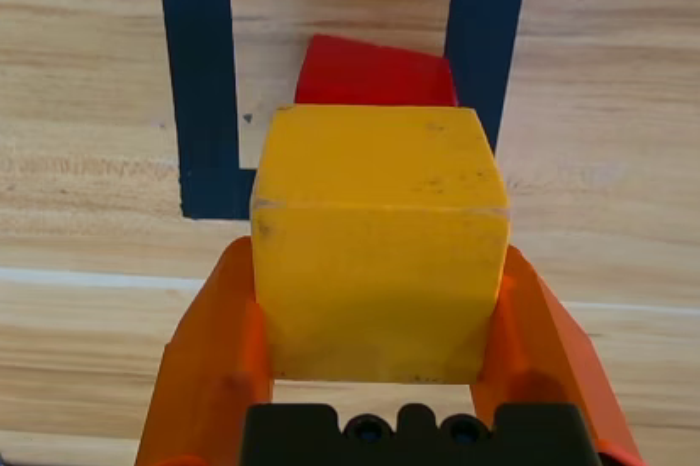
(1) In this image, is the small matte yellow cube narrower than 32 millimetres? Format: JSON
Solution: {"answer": false}
